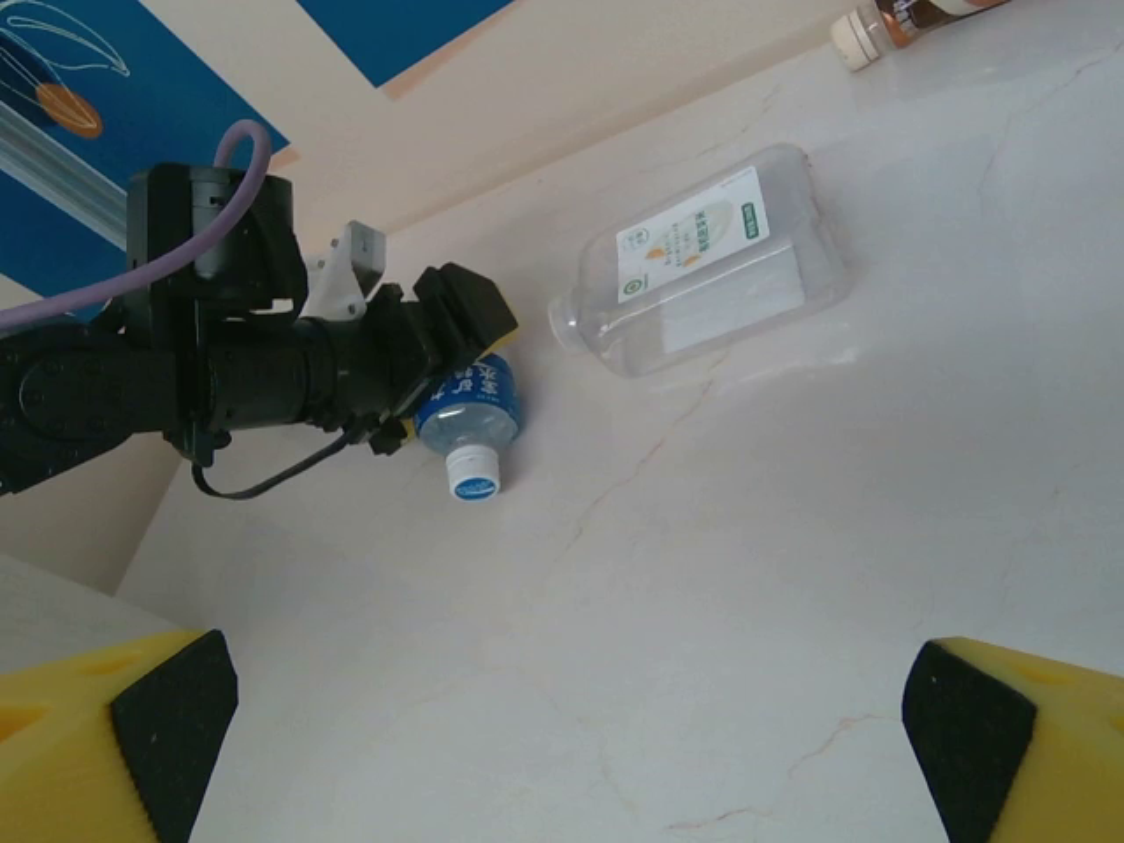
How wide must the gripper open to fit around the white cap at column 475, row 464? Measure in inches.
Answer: 1.1
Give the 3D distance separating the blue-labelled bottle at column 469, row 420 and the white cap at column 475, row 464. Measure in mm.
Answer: 26
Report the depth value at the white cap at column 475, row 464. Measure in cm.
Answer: 40.0
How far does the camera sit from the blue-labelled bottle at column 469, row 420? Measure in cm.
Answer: 40.1
